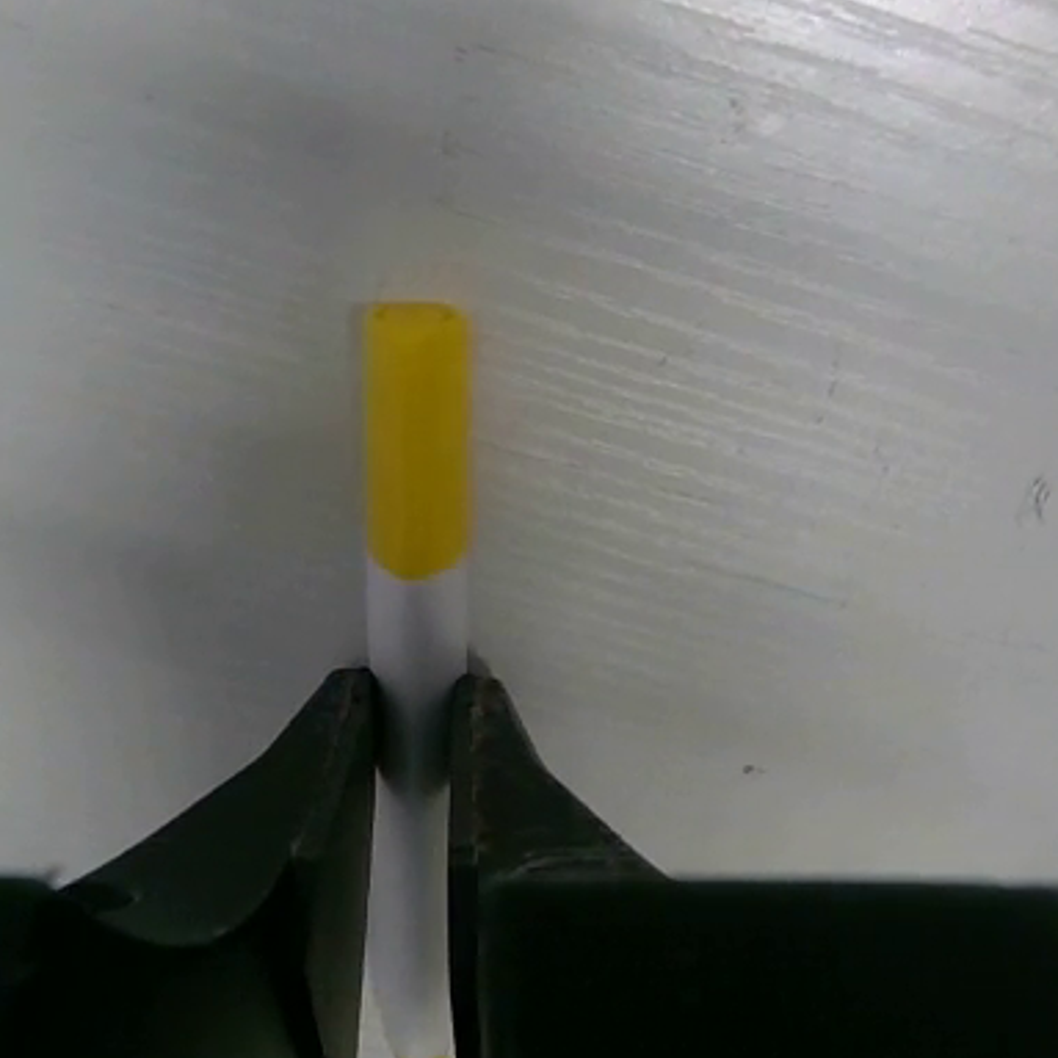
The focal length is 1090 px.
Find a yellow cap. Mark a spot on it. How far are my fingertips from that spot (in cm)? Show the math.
Where the fingertips would meet: pixel (418, 701), depth ≈ 14.9 cm
Yellow cap: pixel (418, 346), depth ≈ 12.2 cm
Forward = object depth - fingertip depth = 12.2 - 14.9 = -2.7 cm
Right of the fingertips ≈ 0.1 cm
Down from the fingertips ≈ -4.3 cm
Total distance = sqrt(forward^2 + right^2 + down^2) = sqrt((-2.7)^2 + 0.1^2 + (-4.3)^2) = 5.1 cm
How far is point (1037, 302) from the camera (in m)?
0.123
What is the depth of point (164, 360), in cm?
12.9
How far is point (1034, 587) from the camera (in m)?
0.140
